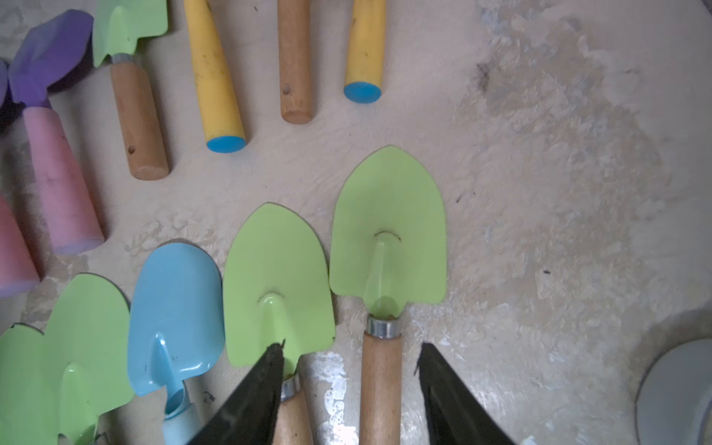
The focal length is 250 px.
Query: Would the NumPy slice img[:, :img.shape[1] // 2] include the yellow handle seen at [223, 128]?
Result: yes
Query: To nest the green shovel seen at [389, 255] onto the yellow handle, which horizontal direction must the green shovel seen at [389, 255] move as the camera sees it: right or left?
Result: left
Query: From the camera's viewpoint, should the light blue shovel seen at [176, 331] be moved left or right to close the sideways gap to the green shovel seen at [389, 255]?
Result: right
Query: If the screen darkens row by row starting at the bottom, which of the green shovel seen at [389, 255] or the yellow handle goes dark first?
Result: the green shovel
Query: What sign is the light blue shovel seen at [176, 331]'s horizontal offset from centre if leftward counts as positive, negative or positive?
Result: positive
